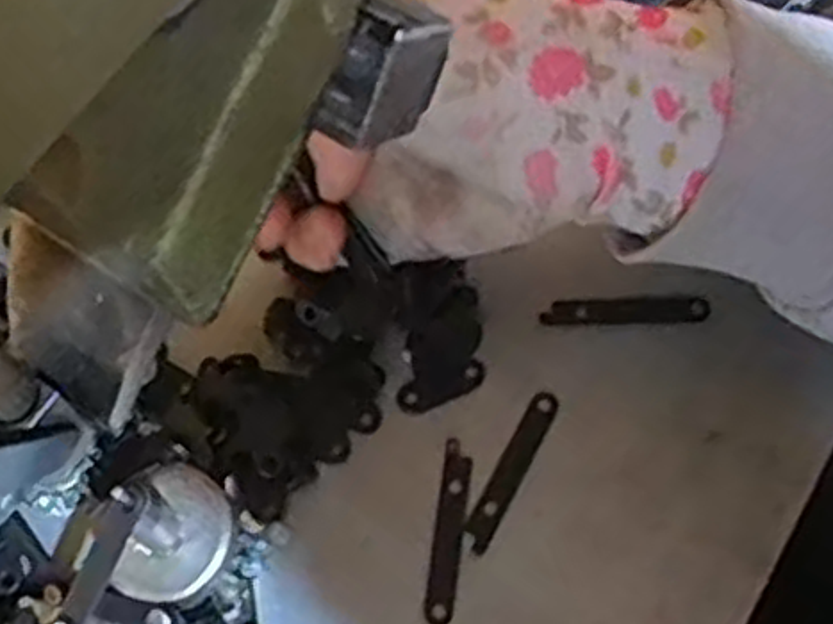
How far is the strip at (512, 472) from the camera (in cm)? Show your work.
Edge pixels: (553, 394), (471, 552)
Real size ~ 5.5 cm
Size in pixels = sqrt((553 - 471)**2 + (552 - 394)**2) = 178 px
Focal length ~ 1070 px
Distance = focal length * real size / size in pixels = 1070 * 5.5 / 178 = 33.1 cm
